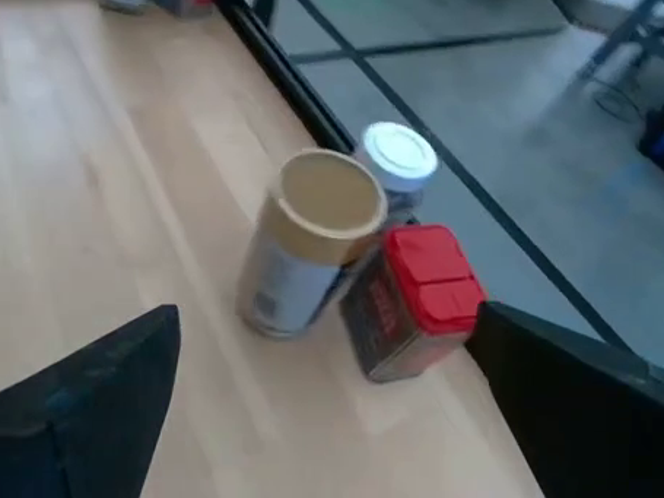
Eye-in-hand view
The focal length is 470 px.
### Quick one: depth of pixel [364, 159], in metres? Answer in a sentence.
From the viewpoint of this photo, pixel [364, 159] is 0.277 m away.

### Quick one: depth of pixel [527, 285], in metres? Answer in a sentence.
From the viewpoint of this photo, pixel [527, 285] is 1.680 m away.

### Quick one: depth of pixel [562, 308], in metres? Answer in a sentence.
From the viewpoint of this photo, pixel [562, 308] is 1.674 m away.

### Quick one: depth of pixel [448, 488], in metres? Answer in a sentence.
From the viewpoint of this photo, pixel [448, 488] is 0.284 m away.

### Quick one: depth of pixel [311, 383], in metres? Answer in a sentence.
From the viewpoint of this photo, pixel [311, 383] is 0.294 m away.

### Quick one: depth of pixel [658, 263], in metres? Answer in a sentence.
From the viewpoint of this photo, pixel [658, 263] is 1.988 m away.

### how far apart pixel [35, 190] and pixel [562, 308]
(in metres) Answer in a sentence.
The 3D distance between pixel [35, 190] and pixel [562, 308] comes to 1.689 m.

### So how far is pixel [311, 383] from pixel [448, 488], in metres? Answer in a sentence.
A straight line from pixel [311, 383] to pixel [448, 488] would be 0.099 m long.

